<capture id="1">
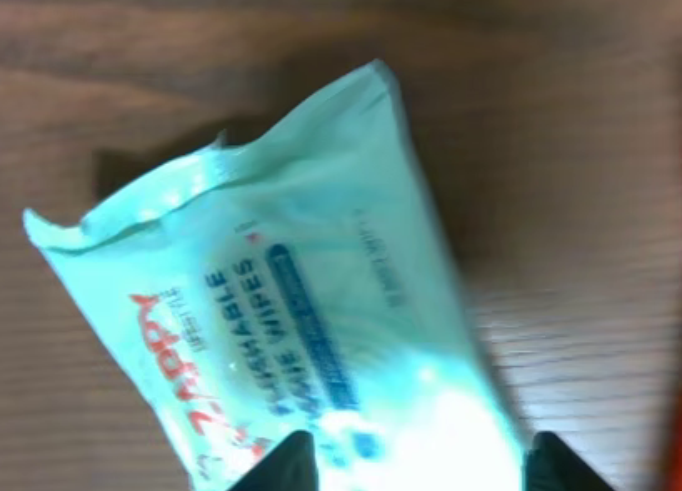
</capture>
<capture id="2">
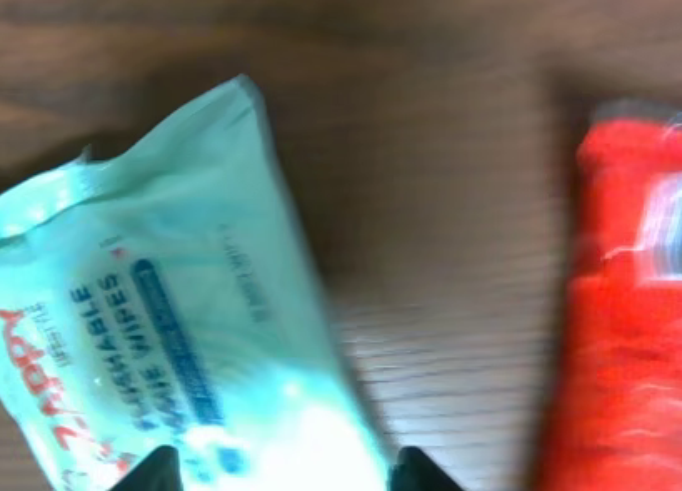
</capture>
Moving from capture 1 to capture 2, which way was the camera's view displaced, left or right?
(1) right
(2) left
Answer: 1
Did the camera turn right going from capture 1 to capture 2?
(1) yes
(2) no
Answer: 1
